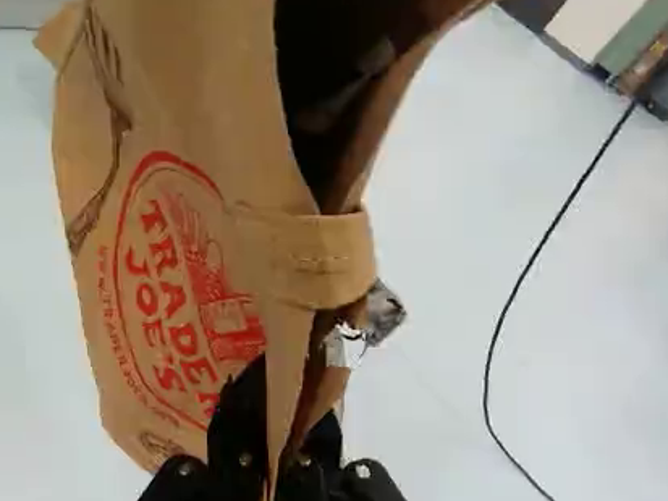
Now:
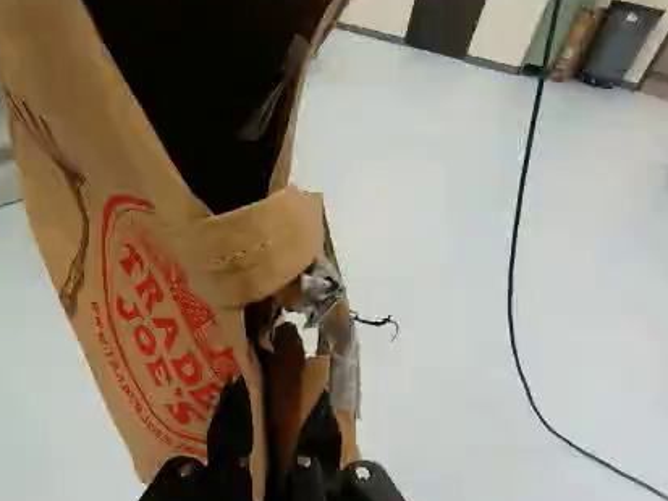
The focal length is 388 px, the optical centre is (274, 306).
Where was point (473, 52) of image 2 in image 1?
[550, 31]
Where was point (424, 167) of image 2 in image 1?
[461, 139]
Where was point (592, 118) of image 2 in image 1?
[636, 145]
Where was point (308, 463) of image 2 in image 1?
on the gripper
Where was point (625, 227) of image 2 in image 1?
[624, 264]
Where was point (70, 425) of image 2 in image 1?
[26, 298]
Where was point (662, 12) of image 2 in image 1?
out of view
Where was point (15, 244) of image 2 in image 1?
[3, 80]
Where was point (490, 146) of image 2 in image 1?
[532, 139]
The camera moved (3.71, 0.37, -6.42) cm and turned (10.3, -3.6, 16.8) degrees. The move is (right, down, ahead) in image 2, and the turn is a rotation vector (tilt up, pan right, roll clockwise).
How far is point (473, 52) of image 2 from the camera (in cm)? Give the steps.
Same point in image 1: (550, 31)
Lens distortion: too large to triangulate
Depth by eye ~ 561.4 cm
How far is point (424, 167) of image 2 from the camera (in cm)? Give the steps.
Same point in image 1: (461, 139)
Lens distortion: small
Without the rotation = (461, 139) rotated by (-10.3, 3.6, -16.8) degrees = (433, 165)
Parallax in x = 433 - 424 = 9 px, too small to triangulate
Depth by eye ~ 267.8 cm
